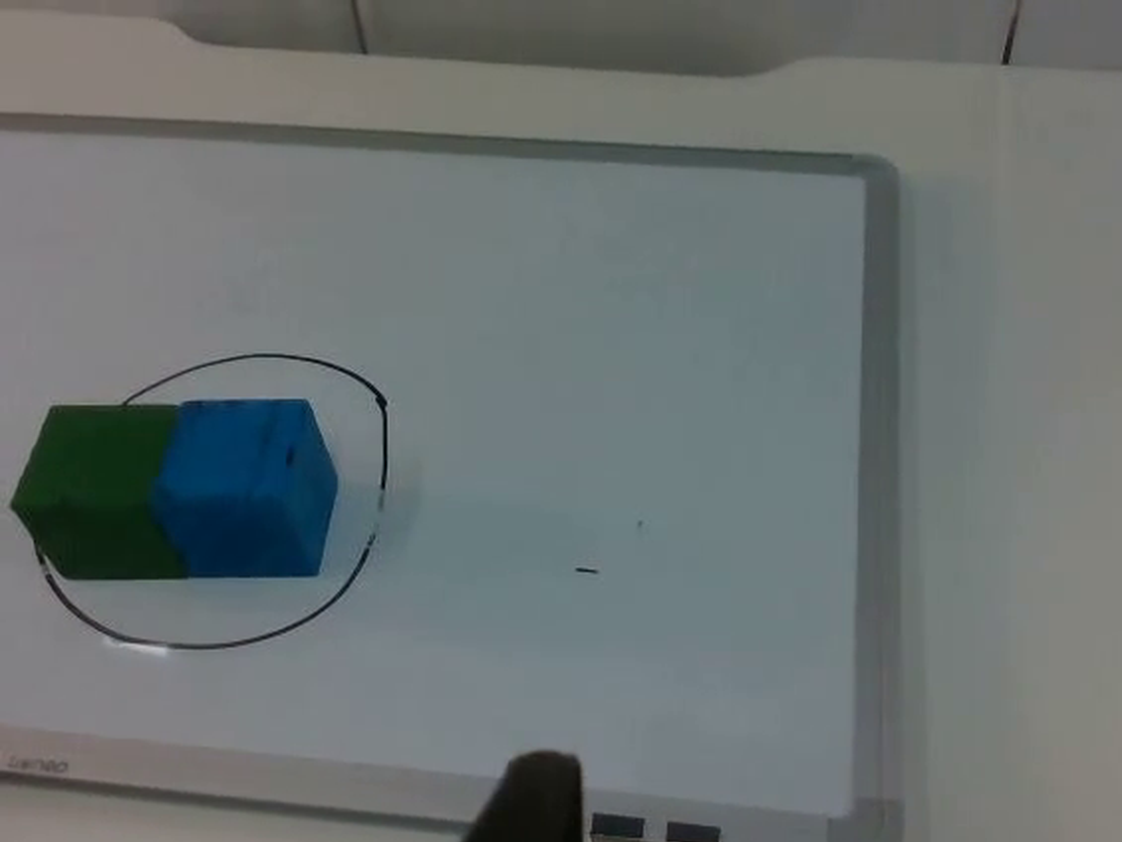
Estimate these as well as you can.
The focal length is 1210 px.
- Wider than 10 centimeters? I mean the blue cube at <245, 487>.
- No.
- The blue cube at <245, 487> — depth?
- 43.2 centimeters.
